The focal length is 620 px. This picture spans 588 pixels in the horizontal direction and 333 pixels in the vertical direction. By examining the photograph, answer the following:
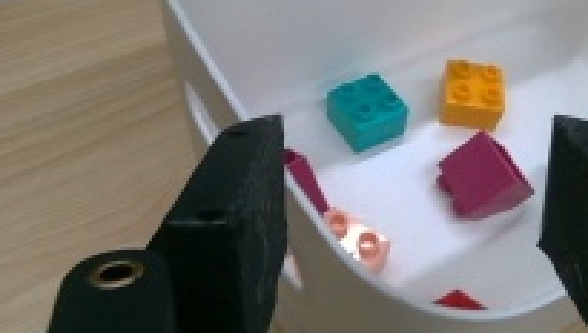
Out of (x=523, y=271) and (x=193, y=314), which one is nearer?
(x=193, y=314)

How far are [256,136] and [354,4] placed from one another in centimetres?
22.2

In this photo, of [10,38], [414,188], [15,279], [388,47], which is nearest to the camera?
[15,279]

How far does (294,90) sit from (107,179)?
10.3cm

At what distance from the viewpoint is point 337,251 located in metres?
0.137

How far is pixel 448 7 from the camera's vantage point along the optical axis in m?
0.341

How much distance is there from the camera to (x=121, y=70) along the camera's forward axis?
1.174 ft

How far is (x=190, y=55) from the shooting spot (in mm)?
180

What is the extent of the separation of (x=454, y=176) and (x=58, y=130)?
204mm

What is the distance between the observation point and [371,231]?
276 millimetres

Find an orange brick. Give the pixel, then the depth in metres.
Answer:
[474,93], 0.325 metres

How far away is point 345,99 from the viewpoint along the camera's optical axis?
0.317 metres

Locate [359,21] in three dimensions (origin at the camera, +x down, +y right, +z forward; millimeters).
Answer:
(-74, 34, 313)

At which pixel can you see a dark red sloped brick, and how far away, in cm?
(483, 176), 29.1 cm

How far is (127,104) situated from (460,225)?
187 mm

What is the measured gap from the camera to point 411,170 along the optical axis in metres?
0.321

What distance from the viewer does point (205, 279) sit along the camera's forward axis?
76 millimetres

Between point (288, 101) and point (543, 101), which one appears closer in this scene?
point (288, 101)

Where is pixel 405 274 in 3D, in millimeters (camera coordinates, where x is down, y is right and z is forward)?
(50, 53, 289)

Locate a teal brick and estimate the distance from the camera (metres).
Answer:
[365, 107], 0.314 metres
